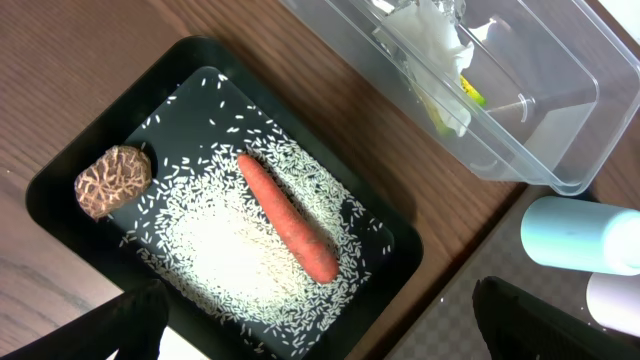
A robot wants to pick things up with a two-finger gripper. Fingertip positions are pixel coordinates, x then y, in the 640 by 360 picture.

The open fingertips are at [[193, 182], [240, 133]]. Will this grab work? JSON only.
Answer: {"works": false, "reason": "misses"}

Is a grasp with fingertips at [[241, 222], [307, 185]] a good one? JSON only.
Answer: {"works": true}

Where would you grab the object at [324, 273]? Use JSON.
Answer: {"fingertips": [[263, 235], [304, 201]]}

